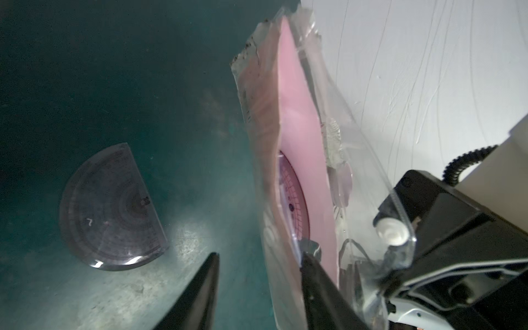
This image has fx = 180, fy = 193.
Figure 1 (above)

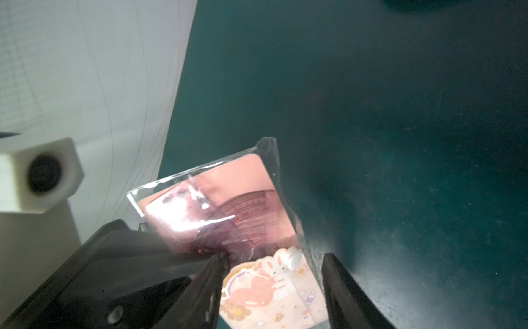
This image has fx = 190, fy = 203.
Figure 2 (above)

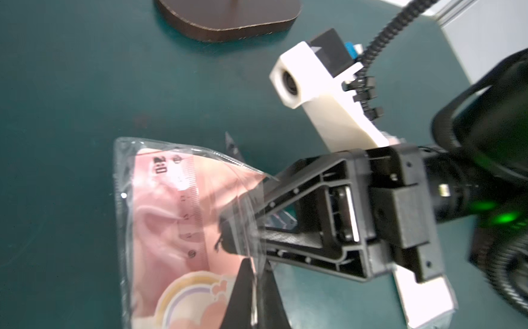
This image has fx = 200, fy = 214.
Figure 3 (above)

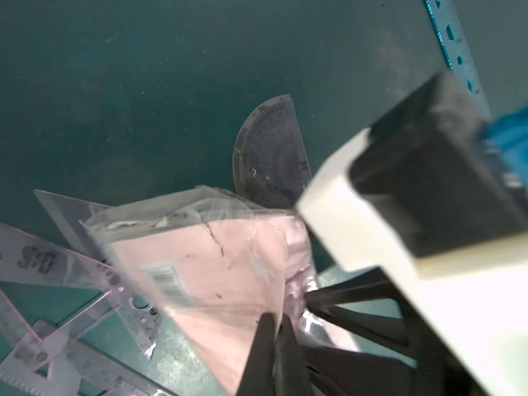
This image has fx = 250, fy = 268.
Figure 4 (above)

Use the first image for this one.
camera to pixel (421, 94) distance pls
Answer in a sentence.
From the look of it, pixel (421, 94) is 46.3 cm from the camera.
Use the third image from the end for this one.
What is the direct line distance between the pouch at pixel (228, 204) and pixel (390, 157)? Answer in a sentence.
The segment joining the pouch at pixel (228, 204) and pixel (390, 157) has a length of 16.1 cm.
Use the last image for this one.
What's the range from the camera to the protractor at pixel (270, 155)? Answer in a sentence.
The protractor at pixel (270, 155) is at a depth of 17.3 cm.
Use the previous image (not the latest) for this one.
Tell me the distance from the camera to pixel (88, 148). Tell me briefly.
The range from the camera to pixel (88, 148) is 15.9 cm.
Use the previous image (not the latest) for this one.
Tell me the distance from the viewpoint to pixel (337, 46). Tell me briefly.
Pixel (337, 46) is at a depth of 11.9 cm.
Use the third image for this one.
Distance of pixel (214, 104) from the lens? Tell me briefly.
In camera coordinates, pixel (214, 104) has a depth of 21.7 cm.
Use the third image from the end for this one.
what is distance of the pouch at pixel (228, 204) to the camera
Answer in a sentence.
The distance between the lens and the pouch at pixel (228, 204) is 11.3 cm.
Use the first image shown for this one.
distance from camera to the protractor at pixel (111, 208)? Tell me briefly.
The depth of the protractor at pixel (111, 208) is 14.2 cm.
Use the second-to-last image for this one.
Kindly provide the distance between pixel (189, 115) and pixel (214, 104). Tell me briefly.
The estimated distance from pixel (214, 104) to pixel (189, 115) is 3.1 cm.
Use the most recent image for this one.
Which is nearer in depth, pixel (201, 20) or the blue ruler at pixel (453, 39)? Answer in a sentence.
Of the blue ruler at pixel (453, 39) and pixel (201, 20), the one nearer the lens is pixel (201, 20).
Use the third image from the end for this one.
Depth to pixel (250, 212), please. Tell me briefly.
Pixel (250, 212) has a depth from the camera of 11.6 cm.
